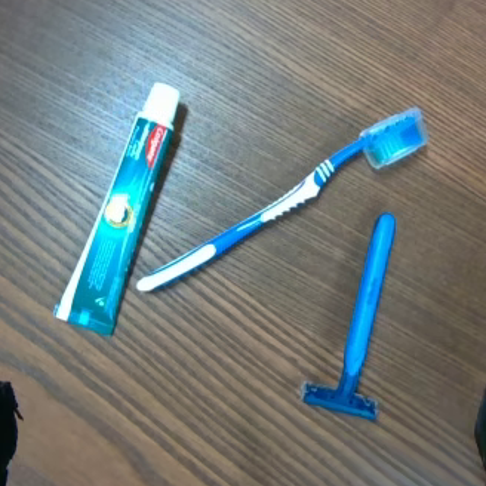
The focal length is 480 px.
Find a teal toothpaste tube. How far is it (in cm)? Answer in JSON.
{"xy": [86, 308], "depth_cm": 27.2}
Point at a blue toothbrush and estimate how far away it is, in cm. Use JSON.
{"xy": [391, 140], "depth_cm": 27.2}
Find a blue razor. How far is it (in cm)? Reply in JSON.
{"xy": [340, 399], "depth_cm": 26.0}
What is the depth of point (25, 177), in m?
0.285
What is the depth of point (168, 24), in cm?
29.2
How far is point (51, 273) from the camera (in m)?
0.280
